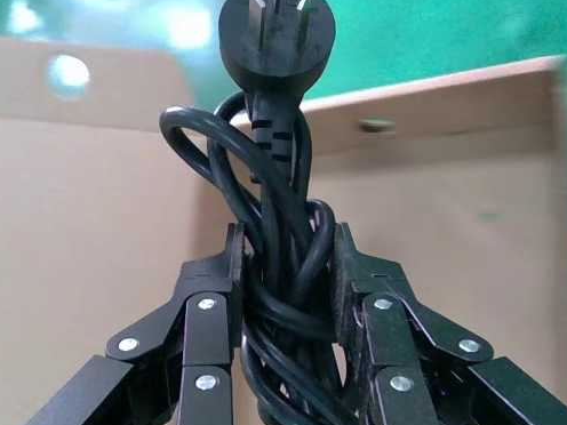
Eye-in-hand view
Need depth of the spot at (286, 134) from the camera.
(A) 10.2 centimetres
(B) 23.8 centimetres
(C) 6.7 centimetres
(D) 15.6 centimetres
D
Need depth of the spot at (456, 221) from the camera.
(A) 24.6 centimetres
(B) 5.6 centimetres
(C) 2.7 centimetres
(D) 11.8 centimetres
A
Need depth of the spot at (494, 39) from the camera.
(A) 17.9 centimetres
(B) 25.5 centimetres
B
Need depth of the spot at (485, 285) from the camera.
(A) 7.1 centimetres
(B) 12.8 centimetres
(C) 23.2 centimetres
C
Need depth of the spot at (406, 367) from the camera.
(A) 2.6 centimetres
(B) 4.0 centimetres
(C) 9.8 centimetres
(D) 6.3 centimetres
C
